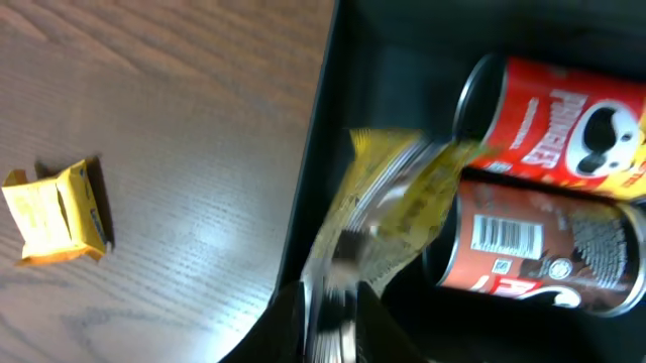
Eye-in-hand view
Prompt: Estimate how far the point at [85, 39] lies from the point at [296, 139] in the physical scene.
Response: 0.18 metres

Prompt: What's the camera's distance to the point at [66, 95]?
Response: 0.25 metres

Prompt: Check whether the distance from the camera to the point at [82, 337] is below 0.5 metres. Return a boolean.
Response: true

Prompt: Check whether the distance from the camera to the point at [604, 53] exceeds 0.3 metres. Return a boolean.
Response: false

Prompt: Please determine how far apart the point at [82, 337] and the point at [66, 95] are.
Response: 0.20 metres

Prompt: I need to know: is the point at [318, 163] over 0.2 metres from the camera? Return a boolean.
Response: true

